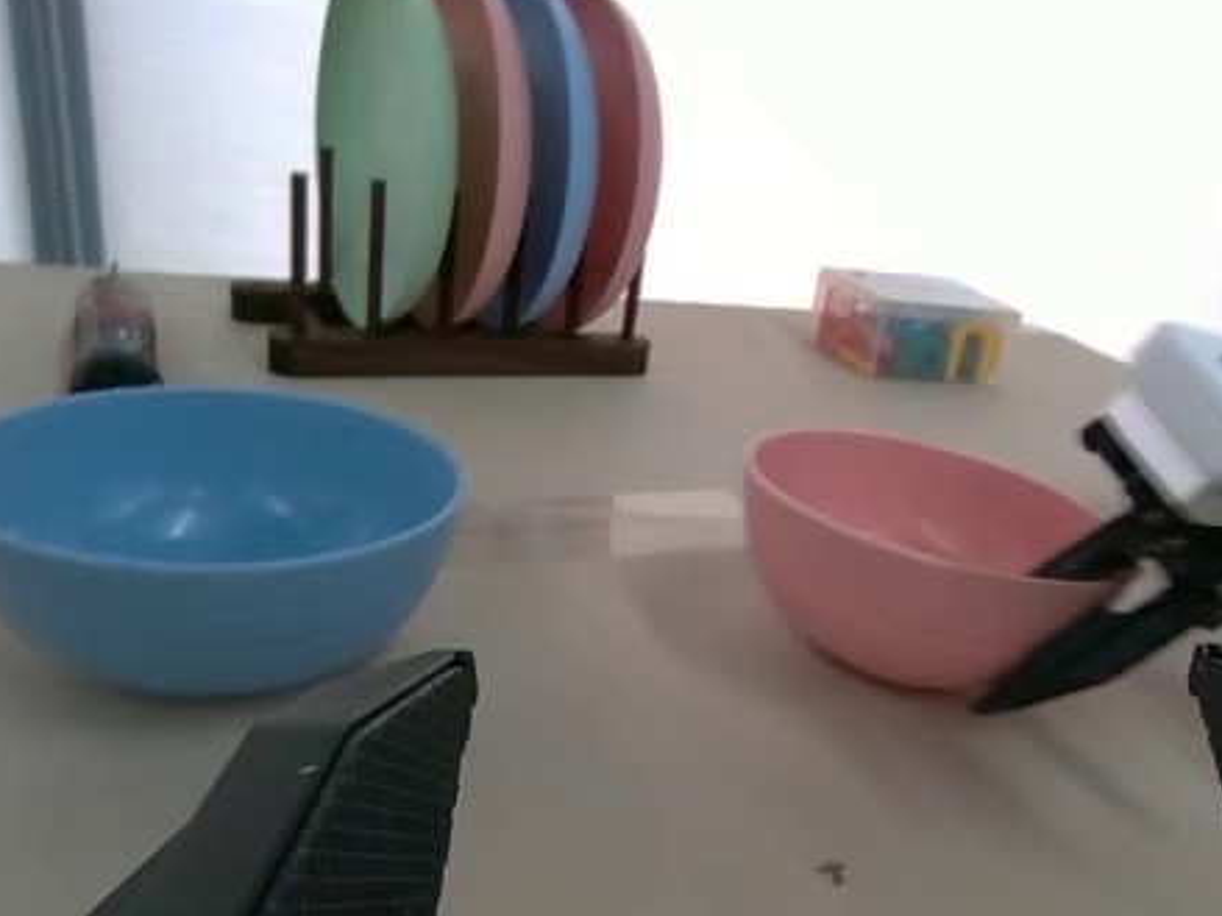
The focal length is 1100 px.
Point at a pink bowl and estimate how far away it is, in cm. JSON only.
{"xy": [914, 513], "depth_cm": 42.8}
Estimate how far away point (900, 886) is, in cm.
27.3
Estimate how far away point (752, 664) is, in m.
0.361
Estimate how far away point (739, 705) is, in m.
0.336
